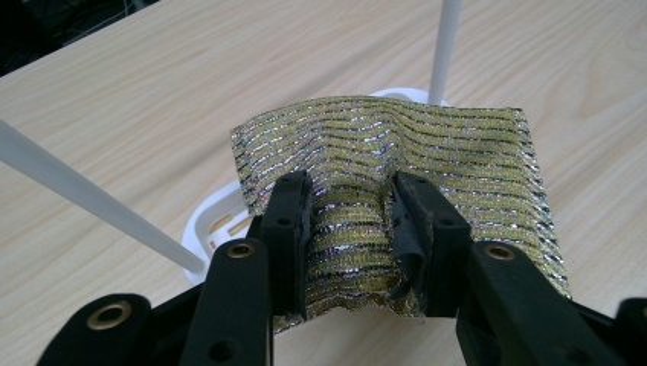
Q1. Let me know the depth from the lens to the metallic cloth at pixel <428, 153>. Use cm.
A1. 11.6 cm.

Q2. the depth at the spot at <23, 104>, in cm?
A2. 28.3 cm.

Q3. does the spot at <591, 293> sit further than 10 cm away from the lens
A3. Yep.

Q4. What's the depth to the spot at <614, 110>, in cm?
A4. 20.3 cm.

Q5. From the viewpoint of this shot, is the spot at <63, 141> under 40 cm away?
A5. Yep.

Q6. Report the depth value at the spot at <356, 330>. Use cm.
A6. 16.1 cm.

